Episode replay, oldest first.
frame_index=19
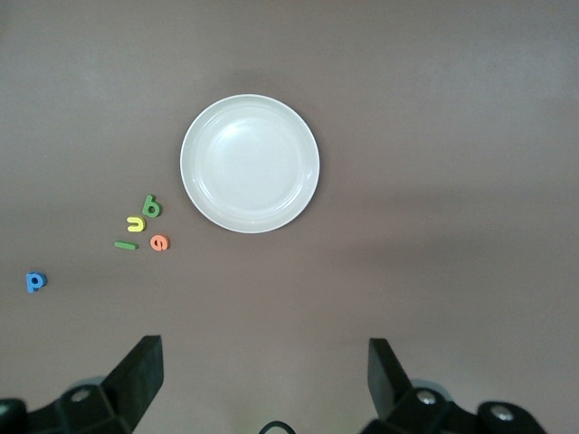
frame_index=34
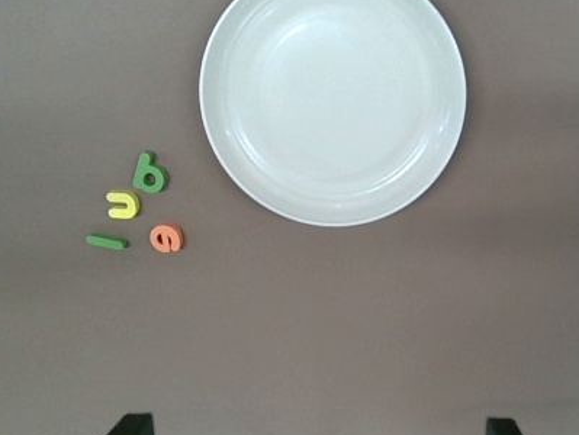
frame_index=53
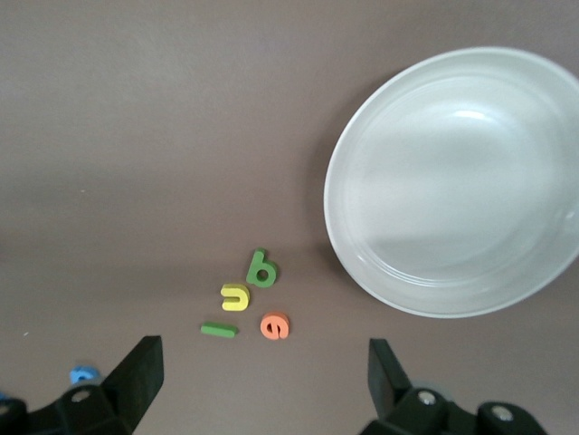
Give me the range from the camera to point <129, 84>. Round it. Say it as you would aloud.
twenty-seven centimetres
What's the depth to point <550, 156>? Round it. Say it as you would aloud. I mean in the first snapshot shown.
fifty-three centimetres
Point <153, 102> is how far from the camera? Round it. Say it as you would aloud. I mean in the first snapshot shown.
fifty centimetres
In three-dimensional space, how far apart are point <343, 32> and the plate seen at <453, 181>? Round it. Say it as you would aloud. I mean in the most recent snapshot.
fourteen centimetres
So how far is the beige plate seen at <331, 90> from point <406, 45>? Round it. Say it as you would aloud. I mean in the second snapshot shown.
seven centimetres
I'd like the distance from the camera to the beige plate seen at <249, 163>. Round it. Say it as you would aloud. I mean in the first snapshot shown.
fifty-two centimetres
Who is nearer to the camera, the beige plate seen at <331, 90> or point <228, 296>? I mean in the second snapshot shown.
the beige plate seen at <331, 90>
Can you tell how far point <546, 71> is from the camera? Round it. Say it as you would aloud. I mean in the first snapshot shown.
fifty centimetres
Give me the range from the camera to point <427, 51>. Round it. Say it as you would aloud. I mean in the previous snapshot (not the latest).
forty-one centimetres
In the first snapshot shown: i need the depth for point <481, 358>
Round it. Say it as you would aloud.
sixty-two centimetres
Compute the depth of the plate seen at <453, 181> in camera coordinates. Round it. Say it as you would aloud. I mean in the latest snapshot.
twenty-seven centimetres
